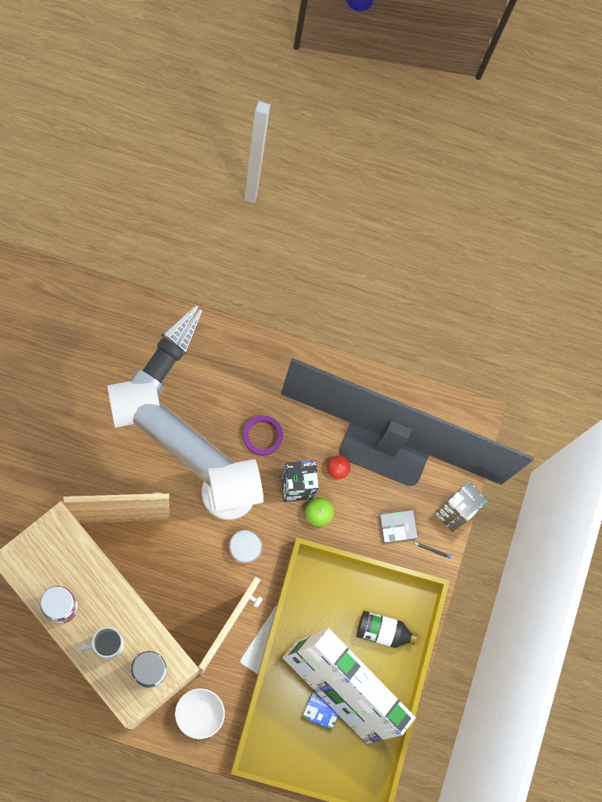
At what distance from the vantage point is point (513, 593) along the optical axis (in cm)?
458.7

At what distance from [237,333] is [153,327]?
0.718 ft

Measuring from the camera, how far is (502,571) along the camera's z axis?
4.87 metres

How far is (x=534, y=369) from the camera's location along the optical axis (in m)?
5.01

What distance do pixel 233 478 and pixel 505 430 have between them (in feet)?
4.87

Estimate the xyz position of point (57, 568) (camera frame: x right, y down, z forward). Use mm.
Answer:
(-556, 382, 3656)

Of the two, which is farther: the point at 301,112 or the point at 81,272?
the point at 301,112

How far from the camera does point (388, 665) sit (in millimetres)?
4038

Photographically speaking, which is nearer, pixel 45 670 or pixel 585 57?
pixel 45 670

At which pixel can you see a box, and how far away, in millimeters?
[299,481], 3921 millimeters

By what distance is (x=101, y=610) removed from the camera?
364.4cm

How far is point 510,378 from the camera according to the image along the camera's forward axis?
5.00 metres

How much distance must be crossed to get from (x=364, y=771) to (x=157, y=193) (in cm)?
198.7

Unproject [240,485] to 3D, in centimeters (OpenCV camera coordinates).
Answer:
(-14.1, 19.5, 370.6)

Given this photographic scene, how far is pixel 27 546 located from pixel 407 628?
101.3 centimetres

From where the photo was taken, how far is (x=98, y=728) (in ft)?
12.98

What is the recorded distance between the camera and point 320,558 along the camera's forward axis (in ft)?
13.39

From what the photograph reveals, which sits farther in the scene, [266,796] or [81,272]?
[266,796]
